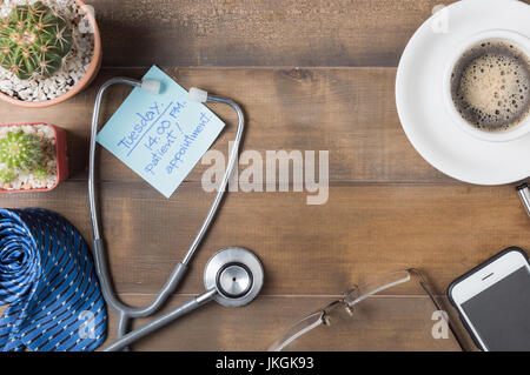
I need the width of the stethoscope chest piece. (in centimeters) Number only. 4.7
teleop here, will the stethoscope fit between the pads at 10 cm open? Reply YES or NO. NO
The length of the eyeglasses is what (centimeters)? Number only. 14.4
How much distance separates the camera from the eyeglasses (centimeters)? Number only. 55.8
